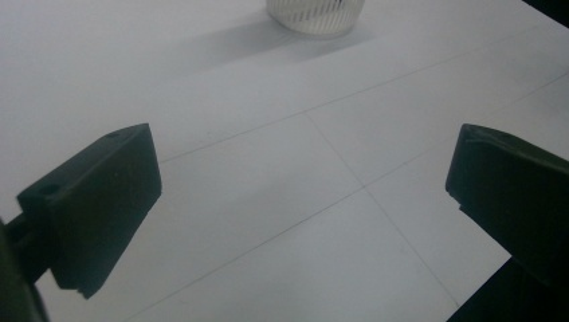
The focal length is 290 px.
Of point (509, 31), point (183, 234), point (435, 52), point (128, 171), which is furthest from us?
point (509, 31)

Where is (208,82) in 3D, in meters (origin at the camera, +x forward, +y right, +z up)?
(0.283, -0.074, 0.077)

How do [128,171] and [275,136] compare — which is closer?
[128,171]

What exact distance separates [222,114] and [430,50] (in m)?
0.30

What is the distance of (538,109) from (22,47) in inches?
22.21

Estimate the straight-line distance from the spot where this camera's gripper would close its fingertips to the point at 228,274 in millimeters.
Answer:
120

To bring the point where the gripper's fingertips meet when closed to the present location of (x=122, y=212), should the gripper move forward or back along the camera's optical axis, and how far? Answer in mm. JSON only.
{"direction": "back", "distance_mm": 37}

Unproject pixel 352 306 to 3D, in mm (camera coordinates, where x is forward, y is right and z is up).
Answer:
(192, 45, -97)

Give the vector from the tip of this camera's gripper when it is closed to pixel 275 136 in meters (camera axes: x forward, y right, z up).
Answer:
(0.153, -0.013, 0.018)

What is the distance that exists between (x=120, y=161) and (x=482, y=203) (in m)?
0.09

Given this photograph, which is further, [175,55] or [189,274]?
[175,55]

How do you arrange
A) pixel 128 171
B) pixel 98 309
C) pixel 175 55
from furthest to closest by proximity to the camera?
1. pixel 175 55
2. pixel 98 309
3. pixel 128 171

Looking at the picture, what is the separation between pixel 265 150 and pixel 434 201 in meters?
0.15

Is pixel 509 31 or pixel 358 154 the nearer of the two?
pixel 358 154

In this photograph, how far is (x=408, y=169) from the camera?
0.27 metres

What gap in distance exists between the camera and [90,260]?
61 mm

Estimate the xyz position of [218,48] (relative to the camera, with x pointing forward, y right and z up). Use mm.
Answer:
(313, -72, 121)

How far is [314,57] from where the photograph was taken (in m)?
0.34

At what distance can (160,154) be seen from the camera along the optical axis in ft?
0.75

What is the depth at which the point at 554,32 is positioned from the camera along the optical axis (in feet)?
1.61

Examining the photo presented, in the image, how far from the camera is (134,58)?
28.2 centimetres

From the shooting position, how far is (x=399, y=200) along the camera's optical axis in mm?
247

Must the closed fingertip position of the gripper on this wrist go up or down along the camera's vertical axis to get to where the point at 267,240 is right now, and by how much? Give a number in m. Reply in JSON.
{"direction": "down", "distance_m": 0.061}

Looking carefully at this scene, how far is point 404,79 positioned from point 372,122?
93 millimetres

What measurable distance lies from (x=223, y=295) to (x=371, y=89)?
0.25 m

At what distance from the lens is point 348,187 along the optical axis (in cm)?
24.5

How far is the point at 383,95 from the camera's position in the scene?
1.047 feet
